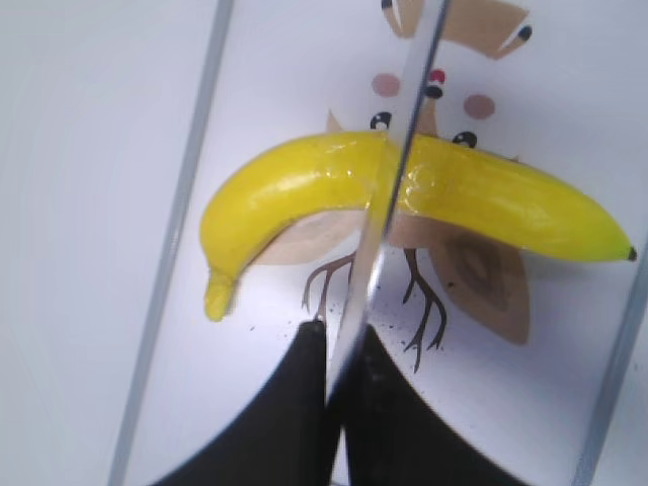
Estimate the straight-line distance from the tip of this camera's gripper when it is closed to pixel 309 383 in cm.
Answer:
3.2

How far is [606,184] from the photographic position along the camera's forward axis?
22.4 cm

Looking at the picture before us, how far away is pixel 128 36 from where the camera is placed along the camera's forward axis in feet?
0.828

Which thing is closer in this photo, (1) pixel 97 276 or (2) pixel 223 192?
(2) pixel 223 192

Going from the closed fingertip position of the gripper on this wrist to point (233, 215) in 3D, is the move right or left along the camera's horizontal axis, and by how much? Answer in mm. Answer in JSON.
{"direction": "left", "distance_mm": 42}

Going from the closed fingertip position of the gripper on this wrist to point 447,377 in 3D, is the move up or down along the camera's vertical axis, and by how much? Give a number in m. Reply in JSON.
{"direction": "down", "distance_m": 0.038}

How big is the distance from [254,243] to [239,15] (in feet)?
0.366

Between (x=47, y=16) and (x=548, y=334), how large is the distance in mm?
293

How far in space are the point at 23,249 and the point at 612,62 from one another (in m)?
0.303

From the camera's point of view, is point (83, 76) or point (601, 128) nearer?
point (601, 128)

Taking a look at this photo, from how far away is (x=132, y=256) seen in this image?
0.850 ft

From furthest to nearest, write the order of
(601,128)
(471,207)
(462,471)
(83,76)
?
(83,76), (601,128), (471,207), (462,471)

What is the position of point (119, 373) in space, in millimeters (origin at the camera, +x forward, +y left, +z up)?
(263, 108, -76)

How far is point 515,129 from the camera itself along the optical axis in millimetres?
228

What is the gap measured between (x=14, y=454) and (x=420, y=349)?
230 mm

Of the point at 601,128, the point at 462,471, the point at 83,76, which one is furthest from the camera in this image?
the point at 83,76

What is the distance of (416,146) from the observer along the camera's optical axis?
0.664 feet

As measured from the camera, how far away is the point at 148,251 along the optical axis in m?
0.257

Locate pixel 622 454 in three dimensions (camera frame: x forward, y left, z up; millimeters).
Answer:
(231, -137, -105)

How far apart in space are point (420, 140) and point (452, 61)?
52 mm

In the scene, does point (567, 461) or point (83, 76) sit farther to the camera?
point (83, 76)

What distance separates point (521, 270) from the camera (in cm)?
22.8

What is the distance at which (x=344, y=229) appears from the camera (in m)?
0.237

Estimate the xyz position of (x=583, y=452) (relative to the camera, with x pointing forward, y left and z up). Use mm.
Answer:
(230, -118, -102)

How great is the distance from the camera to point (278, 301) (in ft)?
0.801

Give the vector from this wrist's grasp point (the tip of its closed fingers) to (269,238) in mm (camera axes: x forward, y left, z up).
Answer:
(104, 28, 28)

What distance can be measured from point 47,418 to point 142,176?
0.142 m
